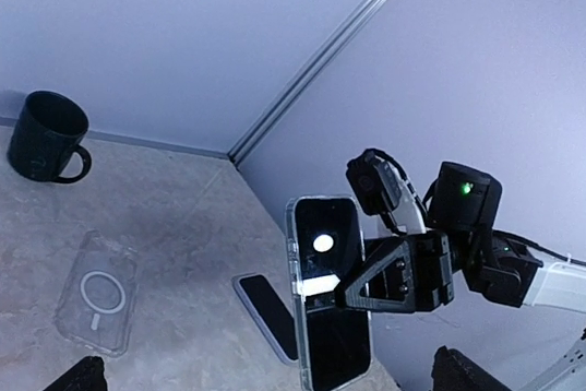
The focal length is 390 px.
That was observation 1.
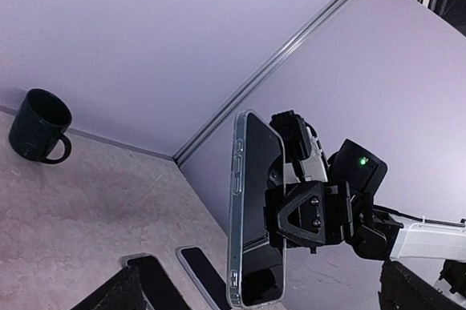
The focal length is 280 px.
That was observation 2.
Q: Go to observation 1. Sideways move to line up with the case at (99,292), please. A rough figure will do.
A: left: 184 mm
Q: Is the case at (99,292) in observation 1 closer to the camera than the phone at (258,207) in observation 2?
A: no
